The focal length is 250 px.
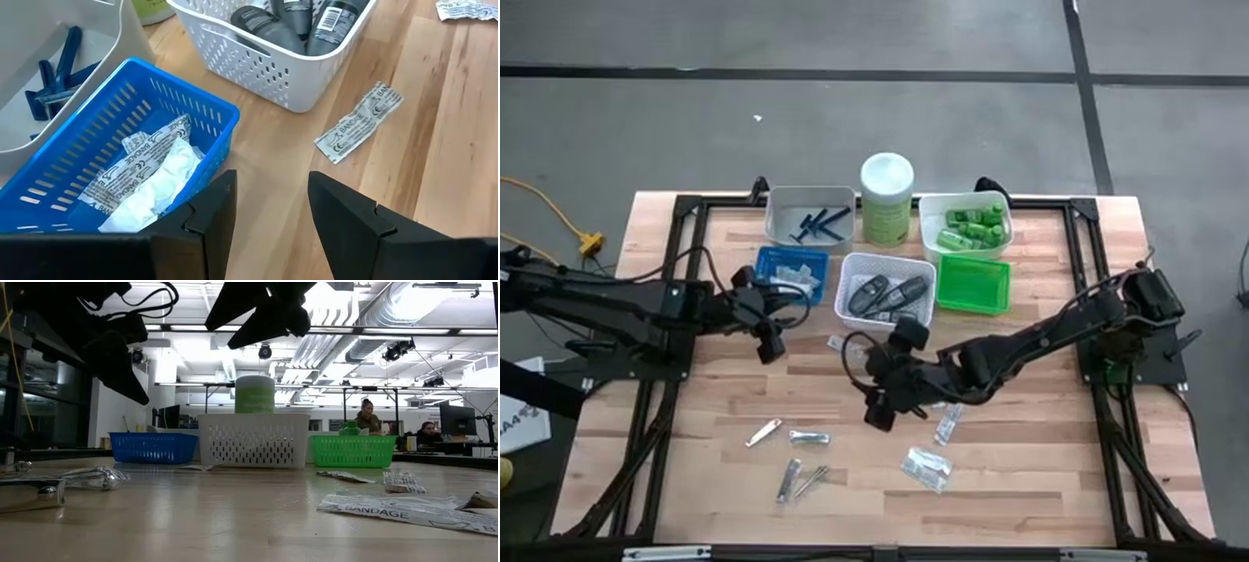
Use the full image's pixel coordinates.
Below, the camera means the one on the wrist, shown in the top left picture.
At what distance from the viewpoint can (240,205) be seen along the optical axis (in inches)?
8.23

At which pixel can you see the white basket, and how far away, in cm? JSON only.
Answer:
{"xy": [264, 63], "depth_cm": 18.5}

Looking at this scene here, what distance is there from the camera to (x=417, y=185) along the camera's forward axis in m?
0.203

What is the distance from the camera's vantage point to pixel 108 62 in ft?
0.703

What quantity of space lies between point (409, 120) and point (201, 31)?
0.197 metres

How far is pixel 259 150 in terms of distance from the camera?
22.7 centimetres

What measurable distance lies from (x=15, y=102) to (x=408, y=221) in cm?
36.0

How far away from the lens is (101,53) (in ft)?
0.939

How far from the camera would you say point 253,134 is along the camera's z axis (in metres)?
0.234

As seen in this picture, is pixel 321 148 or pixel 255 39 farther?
pixel 321 148

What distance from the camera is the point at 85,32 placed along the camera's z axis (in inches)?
11.77

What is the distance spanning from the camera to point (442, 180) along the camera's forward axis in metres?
0.202

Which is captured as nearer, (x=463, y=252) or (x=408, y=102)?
(x=463, y=252)

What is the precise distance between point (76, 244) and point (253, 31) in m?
0.228

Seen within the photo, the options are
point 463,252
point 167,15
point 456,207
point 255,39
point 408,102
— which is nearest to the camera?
point 463,252

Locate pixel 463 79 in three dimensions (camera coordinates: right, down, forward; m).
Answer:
(0.203, -0.060, 0.238)

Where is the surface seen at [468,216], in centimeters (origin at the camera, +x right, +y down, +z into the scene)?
(16.6, 5.7, 19.0)

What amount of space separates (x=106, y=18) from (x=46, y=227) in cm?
21.4

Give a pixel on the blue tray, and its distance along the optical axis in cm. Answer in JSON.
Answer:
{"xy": [94, 148], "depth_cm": 21.2}
